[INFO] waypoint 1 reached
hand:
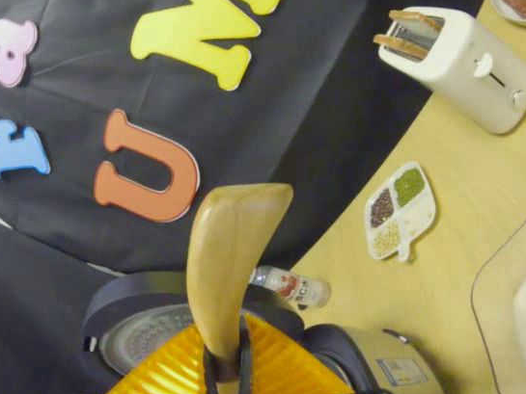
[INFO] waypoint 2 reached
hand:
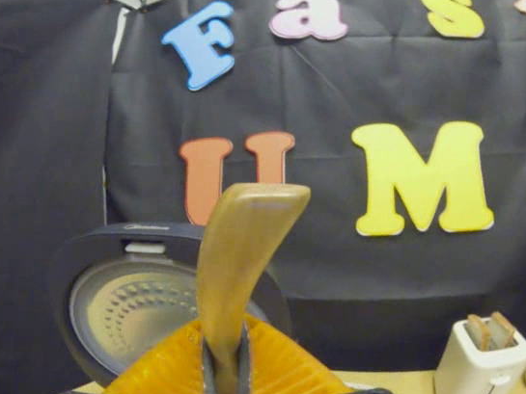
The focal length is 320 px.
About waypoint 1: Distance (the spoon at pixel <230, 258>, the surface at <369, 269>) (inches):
21.7
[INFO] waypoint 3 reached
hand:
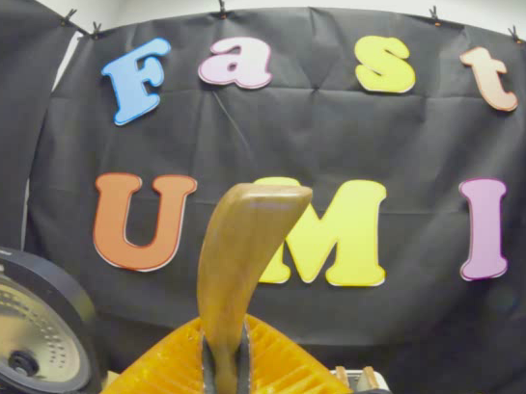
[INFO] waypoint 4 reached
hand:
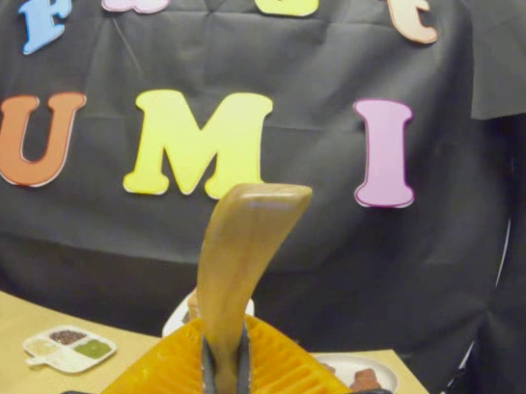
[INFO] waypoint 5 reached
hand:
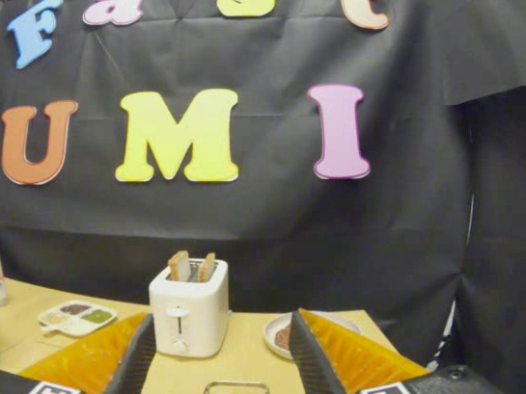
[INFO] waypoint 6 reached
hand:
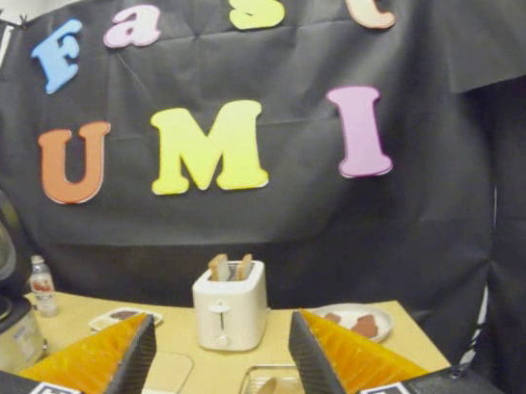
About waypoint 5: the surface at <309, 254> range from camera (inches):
32.9
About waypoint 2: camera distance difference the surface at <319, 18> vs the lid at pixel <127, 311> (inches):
20.4
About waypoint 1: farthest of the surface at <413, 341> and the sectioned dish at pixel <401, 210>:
sectioned dish at pixel <401, 210>
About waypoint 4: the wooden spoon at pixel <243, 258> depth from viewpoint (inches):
3.7
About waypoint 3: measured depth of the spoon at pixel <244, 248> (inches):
3.6
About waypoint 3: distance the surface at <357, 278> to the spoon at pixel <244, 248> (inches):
26.3
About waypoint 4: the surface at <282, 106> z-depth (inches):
28.7
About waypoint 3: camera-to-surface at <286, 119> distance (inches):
31.7
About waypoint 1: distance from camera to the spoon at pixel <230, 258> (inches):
3.4
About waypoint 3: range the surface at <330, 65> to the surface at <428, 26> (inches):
18.6
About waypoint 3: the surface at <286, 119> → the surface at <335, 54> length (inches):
11.9
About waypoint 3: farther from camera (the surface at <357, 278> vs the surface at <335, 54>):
surface at <335, 54>
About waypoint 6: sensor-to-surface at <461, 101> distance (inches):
31.4
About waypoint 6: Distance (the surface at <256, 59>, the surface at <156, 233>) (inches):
27.0
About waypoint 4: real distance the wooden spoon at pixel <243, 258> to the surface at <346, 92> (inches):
29.3
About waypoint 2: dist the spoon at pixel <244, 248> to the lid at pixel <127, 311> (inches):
7.5
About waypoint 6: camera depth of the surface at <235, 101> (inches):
35.3
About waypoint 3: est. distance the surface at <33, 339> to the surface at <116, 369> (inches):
22.3
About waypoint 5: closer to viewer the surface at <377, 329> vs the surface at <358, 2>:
surface at <377, 329>
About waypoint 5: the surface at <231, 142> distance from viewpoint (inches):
32.5
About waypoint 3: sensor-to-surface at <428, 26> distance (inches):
32.5
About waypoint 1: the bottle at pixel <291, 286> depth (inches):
21.5
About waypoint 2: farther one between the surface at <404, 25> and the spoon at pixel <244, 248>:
surface at <404, 25>
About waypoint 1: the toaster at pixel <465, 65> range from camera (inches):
11.0
